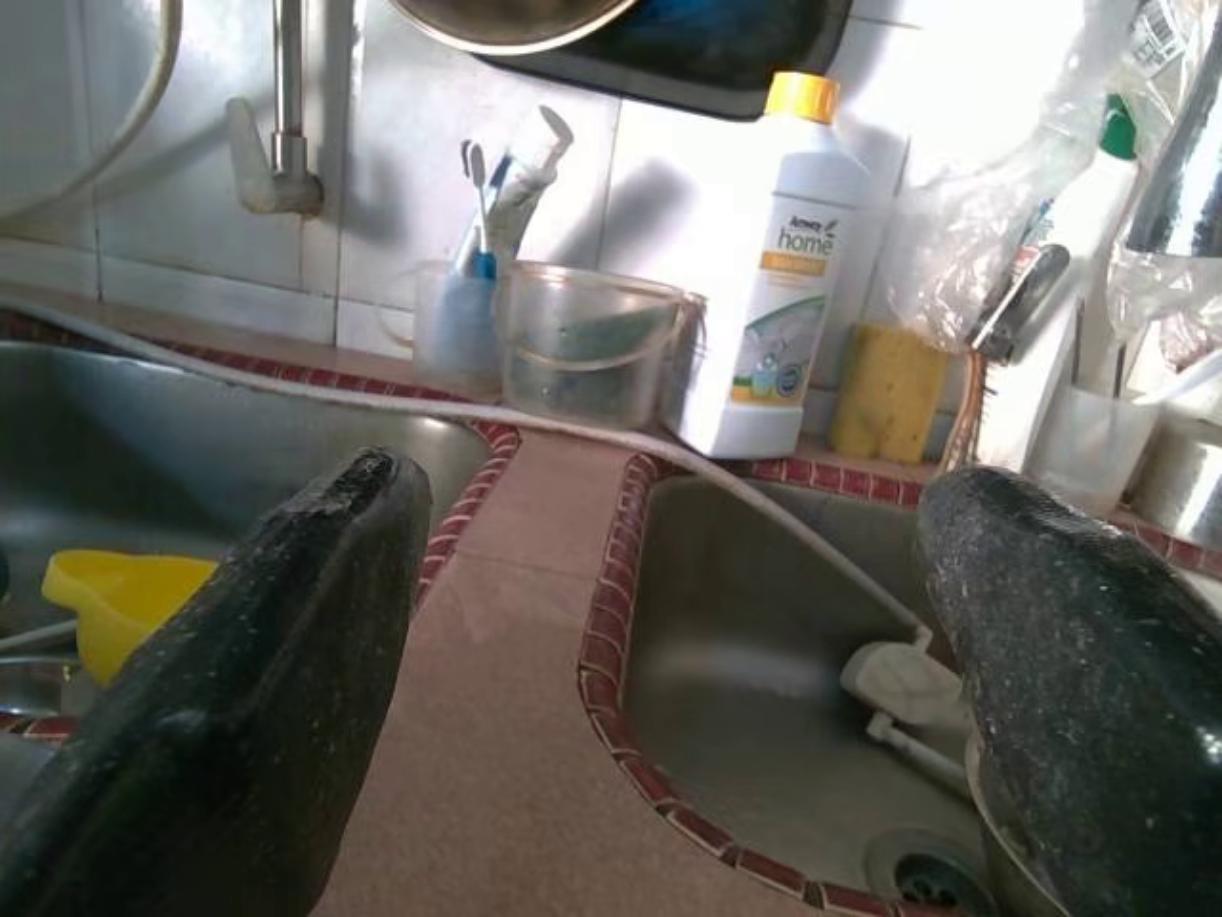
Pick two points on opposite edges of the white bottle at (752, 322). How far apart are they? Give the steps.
Physical size ≈ 22.6 cm
Opposite edges: (716, 456), (820, 76)
Apparent size = √((820 - 716)² + (456 - 76)²) = 394 px
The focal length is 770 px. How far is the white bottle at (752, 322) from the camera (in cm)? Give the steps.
Distance = focal length · physical size / apparent size = 770 · 22.6 / 394 = 44.2 cm
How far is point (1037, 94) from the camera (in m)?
0.439
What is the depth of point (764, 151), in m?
0.428
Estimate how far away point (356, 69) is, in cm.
52.5
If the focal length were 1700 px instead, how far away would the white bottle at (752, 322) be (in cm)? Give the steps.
Distance = focal length · physical size / apparent size = 1700 · 22.6 / 394 = 97.5 cm
